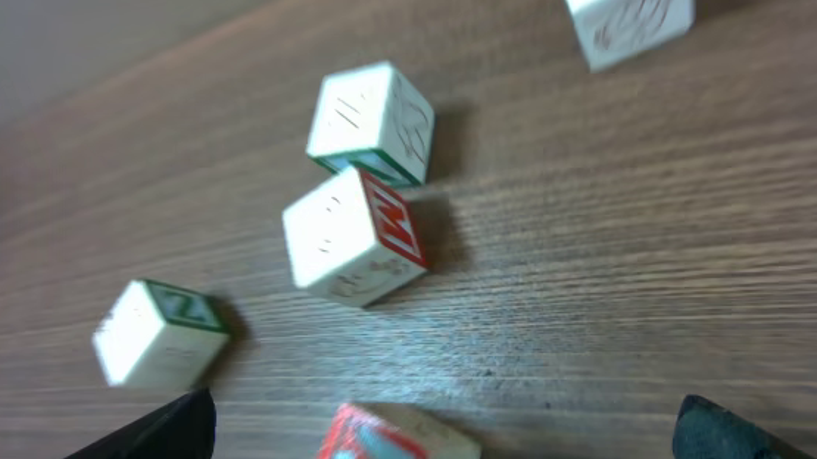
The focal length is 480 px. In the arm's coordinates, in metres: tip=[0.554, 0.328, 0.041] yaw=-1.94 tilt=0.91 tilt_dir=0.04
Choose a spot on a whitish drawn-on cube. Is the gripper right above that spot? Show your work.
Whitish drawn-on cube: pixel (376, 118)
Going straight down, the gripper lands at: (515, 423)
Offset right in the picture ≈ -0.031 m
Offset up in the picture ≈ 0.090 m
Picture right, in the arm's axes = (cos(yaw), sin(yaw)) = (cos(-1.94), sin(-1.94)) = (-0.361, -0.933)
Picture up, in the arm's axes = (-sin(yaw), cos(yaw)) = (0.933, -0.361)
Move = offset right · picture right + offset up · picture up = -0.031 · (-0.361, -0.933) + 0.090 · (0.933, -0.361) = (0.095, -0.004) m
Goal = tip + move = (0.554, 0.328) + (0.095, -0.004) = (0.649, 0.324) m
Distance to move = √(0.095² + (-0.004)²) = 0.095 m
Lined up (within 0.02 m)? 0.095 ≥ 0.02, so no
